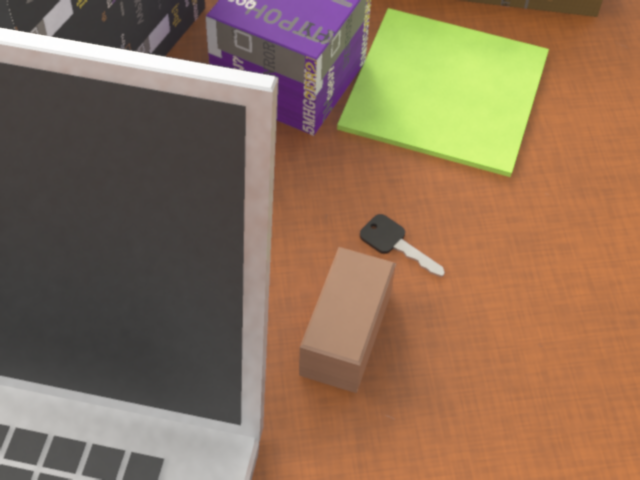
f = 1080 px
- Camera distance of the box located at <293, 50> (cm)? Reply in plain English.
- That's 59.0 centimetres.
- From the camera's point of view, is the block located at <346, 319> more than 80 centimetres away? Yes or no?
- no
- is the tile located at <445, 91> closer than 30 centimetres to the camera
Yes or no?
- no
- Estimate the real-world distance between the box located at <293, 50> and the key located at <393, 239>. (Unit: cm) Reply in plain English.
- Around 11.7 centimetres, point to point.
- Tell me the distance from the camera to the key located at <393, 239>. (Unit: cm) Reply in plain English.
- About 59.4 centimetres from the camera.
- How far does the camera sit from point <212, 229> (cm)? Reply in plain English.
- Roughly 41.6 centimetres from the viewpoint.
